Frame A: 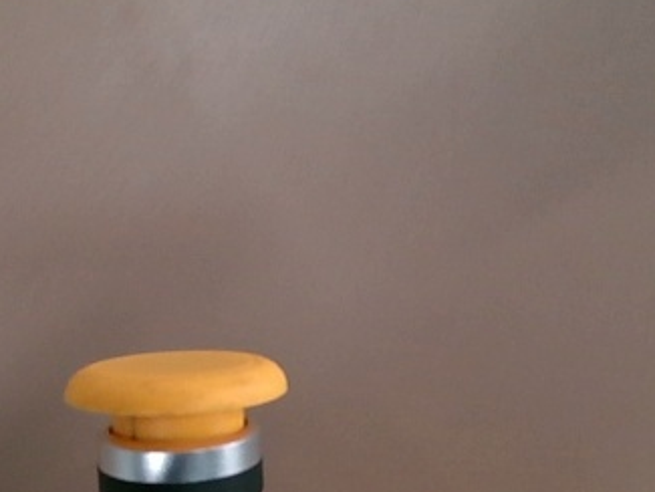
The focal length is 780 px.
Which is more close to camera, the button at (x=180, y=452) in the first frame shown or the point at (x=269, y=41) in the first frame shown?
the button at (x=180, y=452) in the first frame shown

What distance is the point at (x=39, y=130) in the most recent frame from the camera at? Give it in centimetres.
approximately 32.5 cm

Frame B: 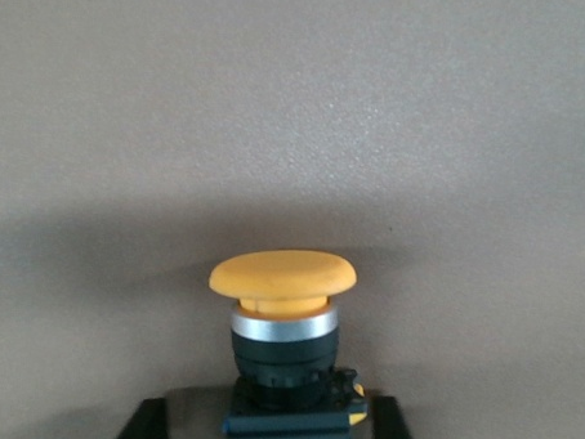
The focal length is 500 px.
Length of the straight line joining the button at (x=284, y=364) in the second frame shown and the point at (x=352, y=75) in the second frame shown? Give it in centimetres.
approximately 8.4 cm

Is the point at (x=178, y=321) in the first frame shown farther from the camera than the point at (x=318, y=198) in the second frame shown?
yes

